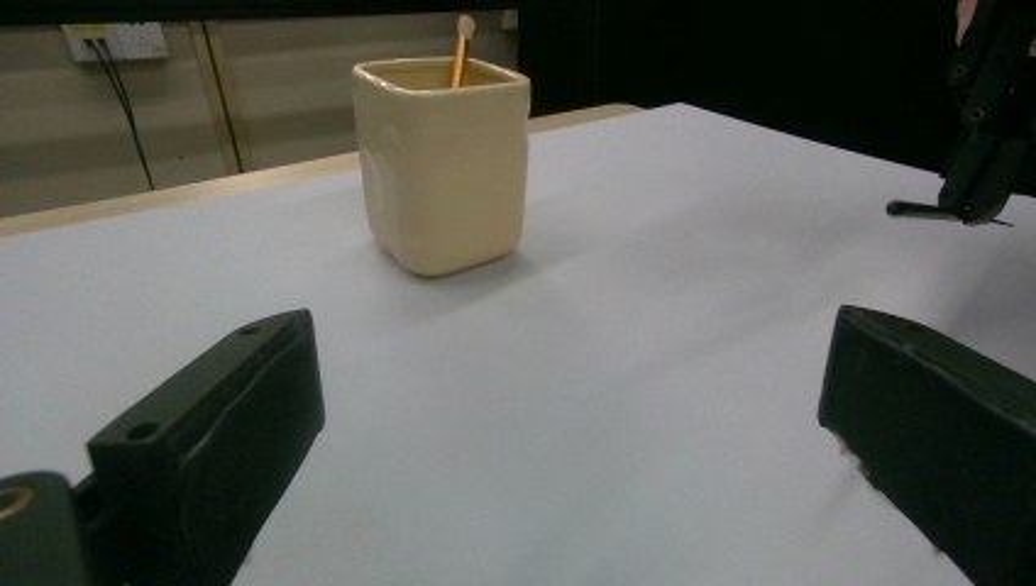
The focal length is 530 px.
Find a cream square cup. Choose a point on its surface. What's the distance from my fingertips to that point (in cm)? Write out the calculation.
Where the fingertips would meet: pixel (563, 327), depth ≈ 11.4 cm
Cream square cup: pixel (441, 135), depth ≈ 26.8 cm
Ahead = object depth − fingertip depth = 26.8 − 11.4 = 15.4 cm
Right of the fingertips ≈ -4.9 cm
Down from the fingertips ≈ -8.7 cm
Total distance = √(ahead² + right² + down²) = √(15.4² + (-4.9)² + (-8.7)²) = 18.4 cm
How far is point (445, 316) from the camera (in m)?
0.292
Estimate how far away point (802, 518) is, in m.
0.196
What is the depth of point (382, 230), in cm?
32.6
